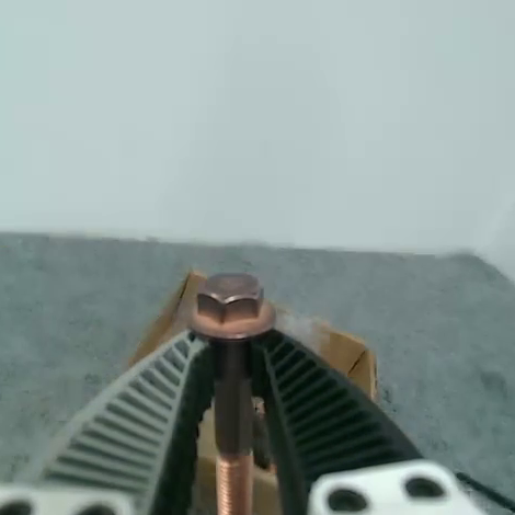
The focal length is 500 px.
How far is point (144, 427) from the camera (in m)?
0.09
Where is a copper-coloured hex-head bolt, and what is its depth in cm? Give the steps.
Position in the image: (231, 311)
Edges: (194, 306), (272, 306)
Apparent size = 272 - 194 = 78 px
Real size ≈ 1.9 cm
Distance = focal length * real size / apparent size = 500 * 1.9 / 78 = 12.2 cm
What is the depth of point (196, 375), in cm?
10.6
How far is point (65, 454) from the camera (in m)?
0.08
